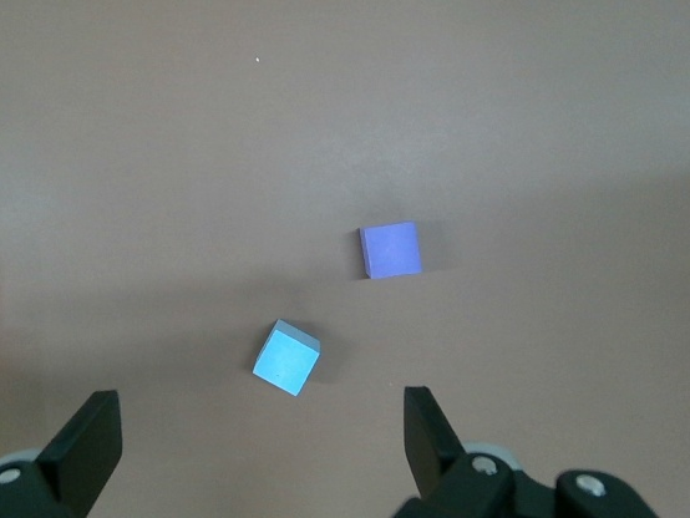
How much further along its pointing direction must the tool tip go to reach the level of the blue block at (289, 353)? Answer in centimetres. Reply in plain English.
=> The along-axis distance from the fingertips to the blue block at (289, 353) works out to 38.8 cm.
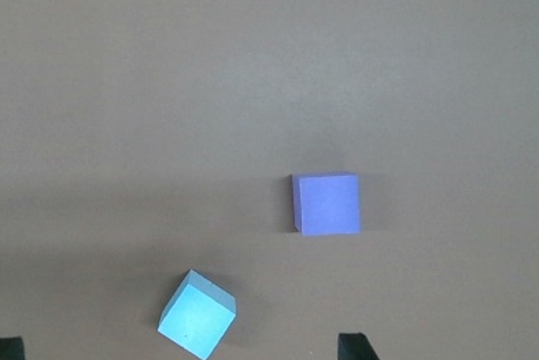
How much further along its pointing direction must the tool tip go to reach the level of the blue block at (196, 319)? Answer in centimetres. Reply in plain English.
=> The along-axis distance from the fingertips to the blue block at (196, 319) works out to 36.6 cm.
